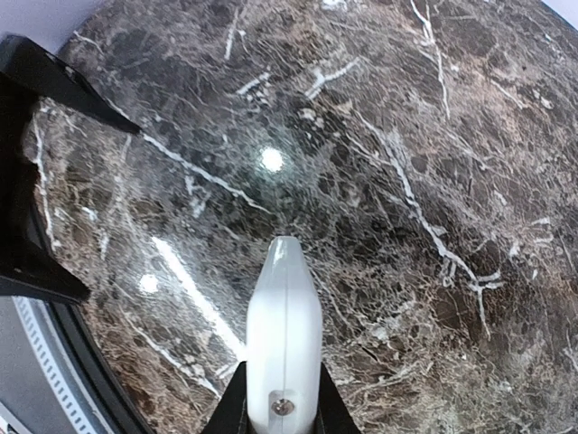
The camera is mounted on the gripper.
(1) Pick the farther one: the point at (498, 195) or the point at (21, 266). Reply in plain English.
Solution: Between the point at (498, 195) and the point at (21, 266), the more distant from the lens is the point at (498, 195).
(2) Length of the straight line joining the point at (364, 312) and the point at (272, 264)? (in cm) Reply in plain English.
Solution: A string stretched from the point at (364, 312) to the point at (272, 264) would measure 16.8 centimetres.
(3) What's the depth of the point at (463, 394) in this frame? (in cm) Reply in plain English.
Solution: The depth of the point at (463, 394) is 20.0 centimetres.
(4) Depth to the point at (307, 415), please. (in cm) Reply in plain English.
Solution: The camera sees the point at (307, 415) at a depth of 6.0 centimetres.
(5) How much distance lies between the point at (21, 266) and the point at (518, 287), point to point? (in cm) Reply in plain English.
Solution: Measured point to point, the point at (21, 266) and the point at (518, 287) are 36.3 centimetres apart.
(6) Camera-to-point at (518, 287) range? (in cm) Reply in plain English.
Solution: The camera is separated from the point at (518, 287) by 20.6 centimetres.
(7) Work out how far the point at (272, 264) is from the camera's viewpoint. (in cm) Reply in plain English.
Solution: The depth of the point at (272, 264) is 9.5 centimetres.
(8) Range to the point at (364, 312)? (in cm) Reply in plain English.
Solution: In camera coordinates, the point at (364, 312) has a depth of 23.4 centimetres.
